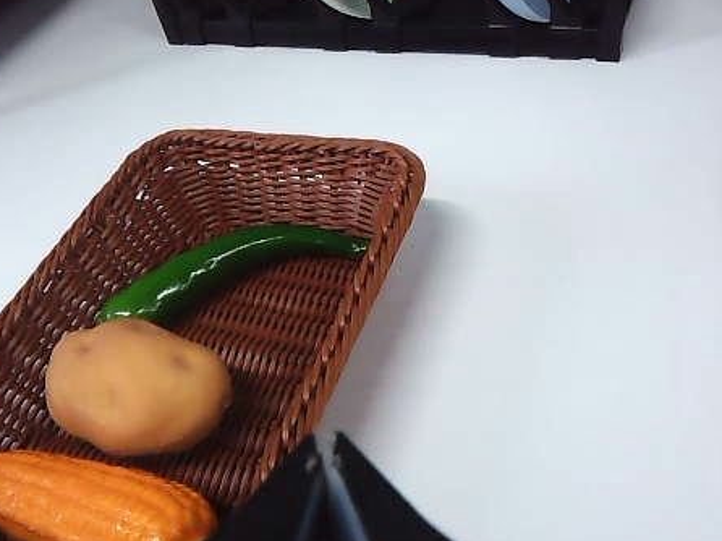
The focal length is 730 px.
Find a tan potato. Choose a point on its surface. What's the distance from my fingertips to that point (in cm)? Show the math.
Where the fingertips would meet: pixel (331, 487), depth ≈ 12.3 cm
Tan potato: pixel (135, 387), depth ≈ 32.4 cm
Forward = object depth - fingertip depth = 32.4 - 12.3 = 20.1 cm
Right of the fingertips ≈ -8.5 cm
Down from the fingertips ≈ 0.4 cm
Total distance = √(forward² + right² + down²) = √(20.1² + (-8.5)² + 0.4²) = 21.8 cm
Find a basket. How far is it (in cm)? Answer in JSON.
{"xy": [285, 326], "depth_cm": 41.0}
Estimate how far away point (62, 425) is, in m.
0.344
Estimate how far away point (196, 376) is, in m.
0.332
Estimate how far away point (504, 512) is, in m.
0.326
